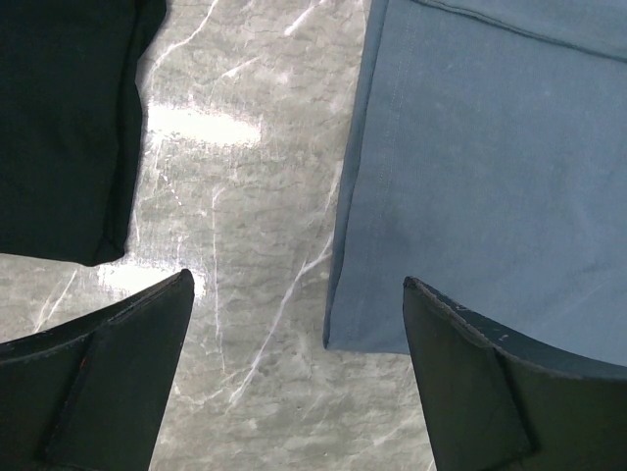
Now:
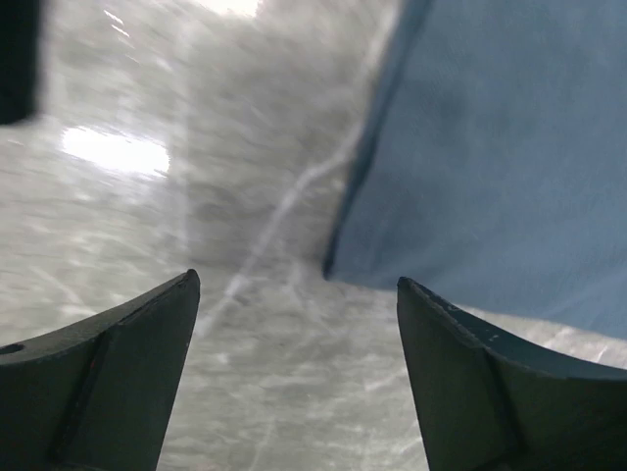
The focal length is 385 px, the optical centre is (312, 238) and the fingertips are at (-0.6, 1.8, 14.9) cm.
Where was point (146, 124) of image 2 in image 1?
[191, 250]
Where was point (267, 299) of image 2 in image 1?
[283, 368]
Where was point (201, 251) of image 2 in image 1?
[231, 334]
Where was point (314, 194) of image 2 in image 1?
[308, 284]
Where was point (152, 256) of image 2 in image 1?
[196, 342]
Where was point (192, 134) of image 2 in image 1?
[221, 253]
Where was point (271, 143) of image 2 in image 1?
[275, 253]
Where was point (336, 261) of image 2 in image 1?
[331, 332]
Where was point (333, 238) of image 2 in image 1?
[327, 313]
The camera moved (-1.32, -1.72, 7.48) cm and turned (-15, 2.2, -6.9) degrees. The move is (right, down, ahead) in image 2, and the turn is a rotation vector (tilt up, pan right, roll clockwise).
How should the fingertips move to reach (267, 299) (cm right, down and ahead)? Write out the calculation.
Same point in image 1: (283, 368)
Lens distortion: small
With the camera's turn undone = (283, 368) rotated by (15, -2.2, 6.9) degrees = (261, 258)
Disparity in y = 258 − 299 = -41 px
Pixels from centre = 258 − 238 = 20 px
Depth = (focal length × move down − pixels from centre × move ahead) ÷ disparity = (385 × (-1.72) − 20 × 7.48) ÷ (-41) = (-662.2 − 149.6) ÷ (-41) = -811.8 ÷ (-41) = 19.8 cm
Right of the camera = (x − centre x) × depth ÷ focal length = (267 − 312) × 19.8 ÷ 385 = -2.3 cm
Down from the camera = (y − centre y) × depth ÷ focal length = (299 − 238) × 19.8 ÷ 385 = 3.1 cm
From the fingertips = (right, down, depth) − fingertips = (-2.3, 3.1, 19.8) − (-0.6, 1.8, 14.9) = (-1.7, 1.3, 4.9) cm
Between the fingers? no
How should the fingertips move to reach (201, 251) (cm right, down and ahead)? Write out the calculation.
Same point in image 1: (231, 334)
Lens distortion: small
With the camera's turn undone = (231, 334) rotated by (15, -2.2, 6.9) degrees = (213, 221)
Disparity in y = 221 − 251 = -30 px
Pixels from centre = 221 − 238 = -17 px
Depth = (focal length × move down − pixels from centre × move ahead) ÷ disparity = (385 × (-1.72) − (-17) × 7.48) ÷ (-30) = (-662.2 − (-127.16)) ÷ (-30) = -535.04 ÷ (-30) = 17.8 cm
Right of the camera = (x − centre x) × depth ÷ focal length = (201 − 312) × 17.8 ÷ 385 = -5.1 cm
Down from the camera = (y − centre y) × depth ÷ focal length = (251 − 238) × 17.8 ÷ 385 = 0.6 cm
From the fingertips = (right, down, depth) − fingertips = (-5.1, 0.6, 17.8) − (-0.6, 1.8, 14.9) = (-4.5, -1.2, 2.9) cm
Between the fingers? no
